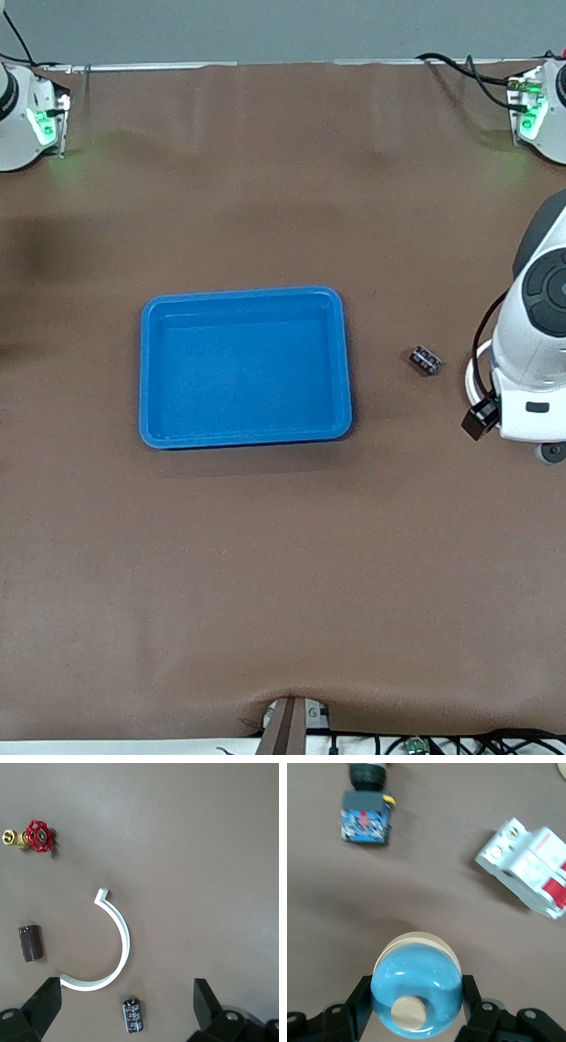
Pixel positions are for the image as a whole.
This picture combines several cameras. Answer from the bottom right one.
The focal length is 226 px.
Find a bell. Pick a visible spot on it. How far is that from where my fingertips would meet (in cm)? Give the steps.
Where the fingertips would meet: pixel (417, 985), depth ≈ 16.4 cm
Bell: pixel (419, 972), depth ≈ 12.4 cm
Ahead = object depth − fingertip depth = 12.4 − 16.4 = -4.0 cm
Right of the fingertips ≈ 0.4 cm
Down from the fingertips ≈ -2.2 cm
Straight-line distance = √(ahead² + right² + down²) = √((-4.0)² + 0.4² + (-2.2)²) = 4.6 cm
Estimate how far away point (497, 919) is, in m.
0.215
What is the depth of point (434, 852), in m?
0.207
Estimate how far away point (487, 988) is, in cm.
22.5
